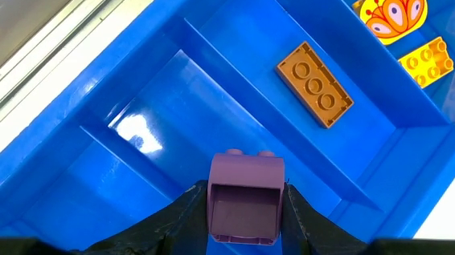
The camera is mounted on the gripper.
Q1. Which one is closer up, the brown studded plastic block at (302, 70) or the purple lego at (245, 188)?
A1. the purple lego

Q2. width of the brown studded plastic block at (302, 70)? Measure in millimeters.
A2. approx. 34 mm

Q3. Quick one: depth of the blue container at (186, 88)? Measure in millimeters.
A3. approx. 236 mm

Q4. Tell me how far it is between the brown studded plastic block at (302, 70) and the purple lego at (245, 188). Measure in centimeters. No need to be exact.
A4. approx. 14 cm

